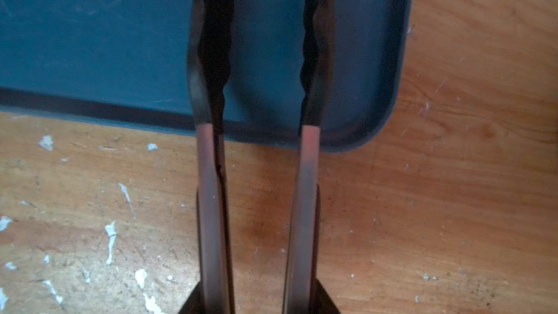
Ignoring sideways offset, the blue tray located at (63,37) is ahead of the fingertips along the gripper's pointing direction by 0.061 metres.
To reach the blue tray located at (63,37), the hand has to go left.
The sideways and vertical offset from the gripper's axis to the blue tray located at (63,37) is 0.095 metres to the left and 0.088 metres up.
